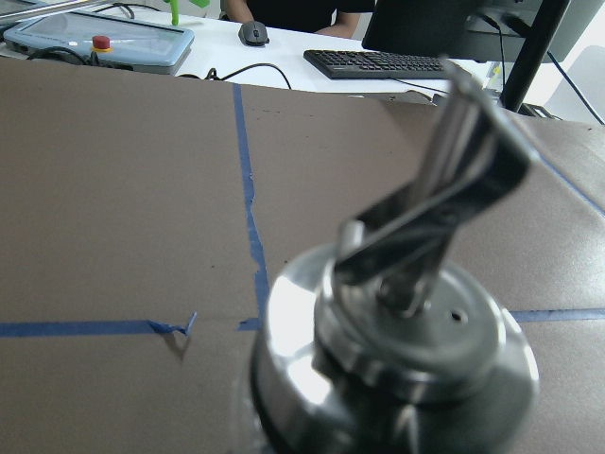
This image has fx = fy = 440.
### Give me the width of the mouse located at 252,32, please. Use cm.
6.8 centimeters

